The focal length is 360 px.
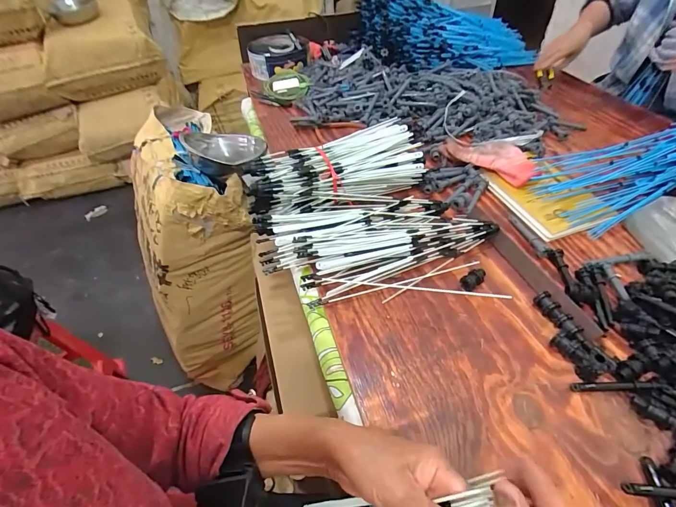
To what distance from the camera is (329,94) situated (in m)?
0.965

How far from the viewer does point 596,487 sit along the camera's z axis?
1.157 feet

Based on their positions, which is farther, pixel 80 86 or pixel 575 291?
pixel 80 86

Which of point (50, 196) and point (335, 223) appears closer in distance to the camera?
point (335, 223)

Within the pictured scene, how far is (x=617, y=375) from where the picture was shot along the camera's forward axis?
0.415 m

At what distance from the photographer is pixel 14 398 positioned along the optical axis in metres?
0.197

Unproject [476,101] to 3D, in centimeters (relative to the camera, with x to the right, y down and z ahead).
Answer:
(33.8, -37.2, 86.9)

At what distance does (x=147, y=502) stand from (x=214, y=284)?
29.00 inches

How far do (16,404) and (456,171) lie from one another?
2.342 feet

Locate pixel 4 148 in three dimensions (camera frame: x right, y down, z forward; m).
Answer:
(-1.896, -0.598, 2.019)

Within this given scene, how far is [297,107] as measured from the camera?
98.1 centimetres

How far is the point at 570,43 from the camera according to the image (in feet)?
3.466

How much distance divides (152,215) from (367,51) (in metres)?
0.748

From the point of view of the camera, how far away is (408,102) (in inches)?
35.65

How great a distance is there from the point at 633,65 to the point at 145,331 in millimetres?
1978

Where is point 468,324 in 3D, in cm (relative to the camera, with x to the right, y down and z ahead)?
(17.6, 9.6, 48.1)

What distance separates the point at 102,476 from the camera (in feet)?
0.713

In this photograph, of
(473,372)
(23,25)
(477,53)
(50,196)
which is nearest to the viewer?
(473,372)

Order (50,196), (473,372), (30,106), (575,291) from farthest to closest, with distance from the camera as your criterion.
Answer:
(50,196)
(30,106)
(575,291)
(473,372)

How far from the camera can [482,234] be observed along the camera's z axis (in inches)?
22.24

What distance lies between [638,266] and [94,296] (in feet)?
6.295

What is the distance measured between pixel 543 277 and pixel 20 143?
2.692 meters

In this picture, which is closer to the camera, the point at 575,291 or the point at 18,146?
the point at 575,291
